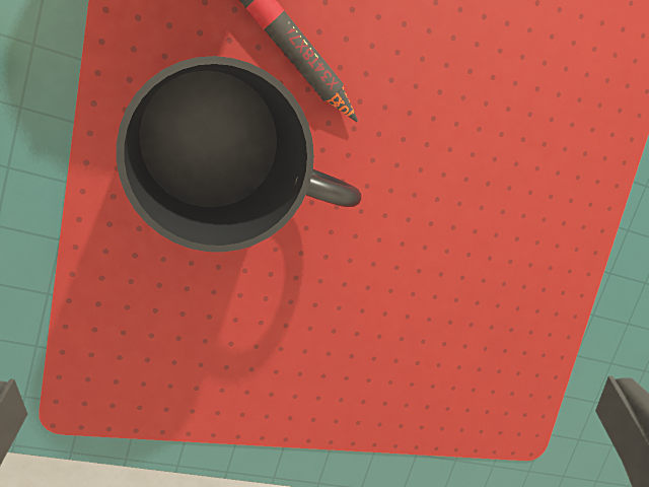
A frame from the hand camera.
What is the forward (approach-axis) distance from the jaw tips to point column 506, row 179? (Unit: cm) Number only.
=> 25.9
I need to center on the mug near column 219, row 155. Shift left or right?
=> left
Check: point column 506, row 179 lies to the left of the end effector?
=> No.
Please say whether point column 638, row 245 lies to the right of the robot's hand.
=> Yes.
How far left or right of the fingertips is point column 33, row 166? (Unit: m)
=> left: 0.150
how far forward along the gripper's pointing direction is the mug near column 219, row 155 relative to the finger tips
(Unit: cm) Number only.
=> 22.5
